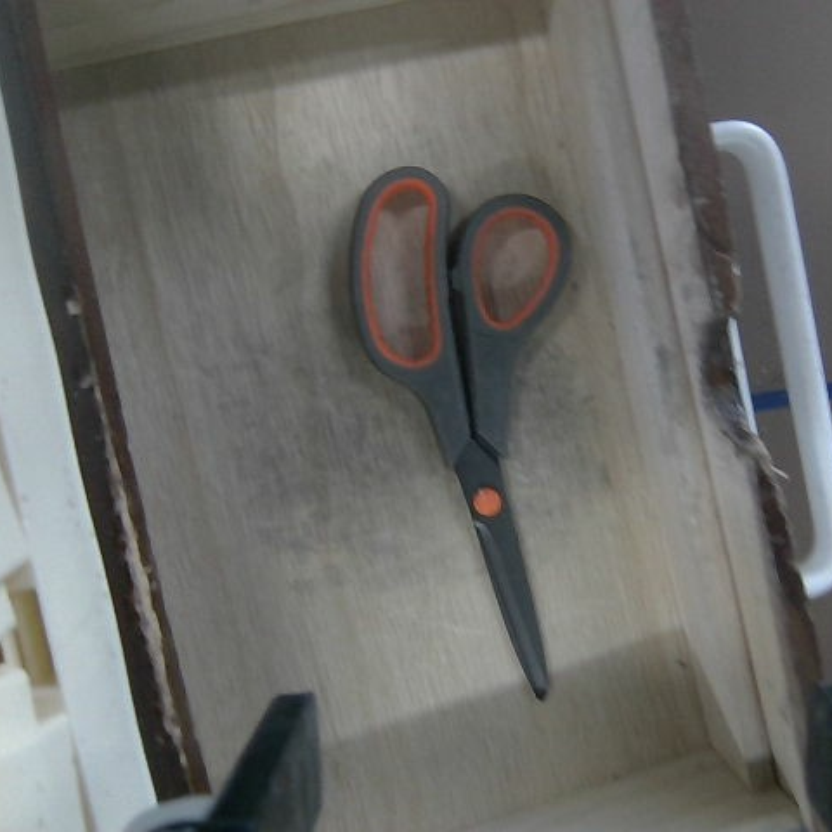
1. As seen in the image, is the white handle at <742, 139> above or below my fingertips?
Above.
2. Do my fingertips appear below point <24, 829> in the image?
No.
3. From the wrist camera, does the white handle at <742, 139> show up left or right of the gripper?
Right.
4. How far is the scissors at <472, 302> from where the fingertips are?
0.156 m.
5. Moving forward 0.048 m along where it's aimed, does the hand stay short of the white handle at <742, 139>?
Yes.
